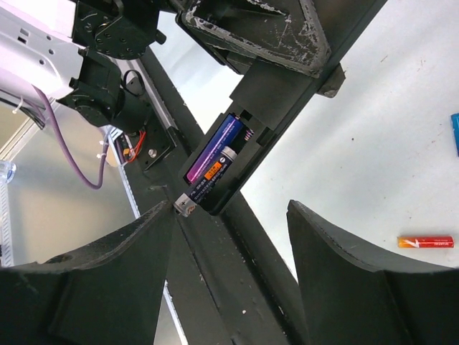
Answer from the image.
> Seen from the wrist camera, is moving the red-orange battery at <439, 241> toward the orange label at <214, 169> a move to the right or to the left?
Left
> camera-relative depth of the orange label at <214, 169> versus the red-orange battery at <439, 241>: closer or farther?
Closer
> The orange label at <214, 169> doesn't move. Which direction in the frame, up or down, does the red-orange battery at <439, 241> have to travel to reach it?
Up
